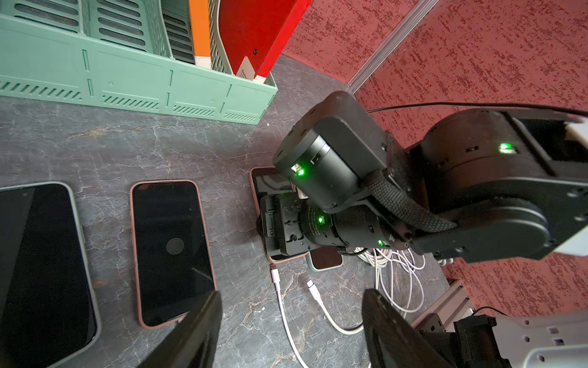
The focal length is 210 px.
**Question:** Estimate the camera's range to the phone near (174, 272).
A: 22.6 cm
B: 60.8 cm
C: 37.1 cm
D: 99.8 cm
**Answer:** A: 22.6 cm

**Question:** The gripper needs to line up with the phone near (174, 272); what side-to-side move does that take?
A: left: 12.8 cm
B: right: 12.8 cm
**Answer:** A: left: 12.8 cm

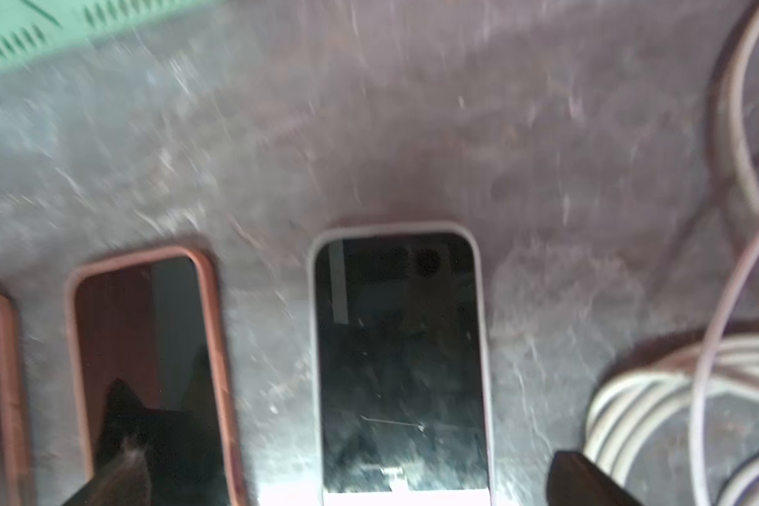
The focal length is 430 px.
**Question:** Estimate the camera's range to the phone near (397, 319).
A: 40.8 cm
B: 19.0 cm
**Answer:** B: 19.0 cm

**Question:** The gripper needs to line up with the phone near (397, 319); what side-to-side move does that take?
A: right: 2.4 cm
B: left: 2.4 cm
**Answer:** A: right: 2.4 cm

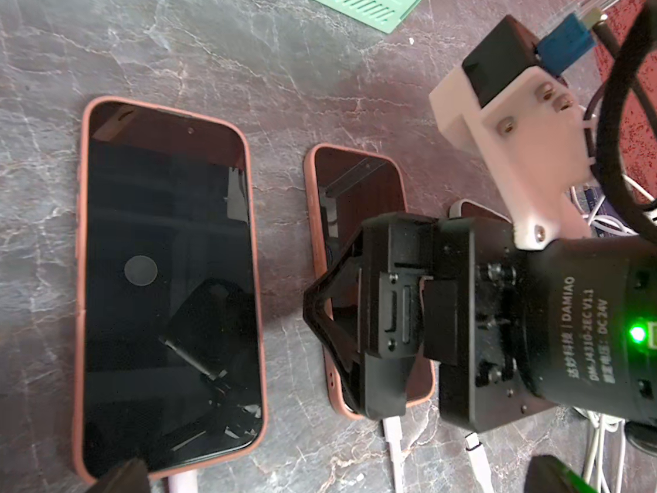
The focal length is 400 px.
**Question:** Estimate the camera's range to the phone near (171, 381).
A: 16.2 cm
B: 23.4 cm
**Answer:** A: 16.2 cm

**Question:** The gripper needs to line up with the phone near (171, 381); what side-to-side move does that take?
A: left: 6.8 cm
B: right: 6.8 cm
**Answer:** A: left: 6.8 cm

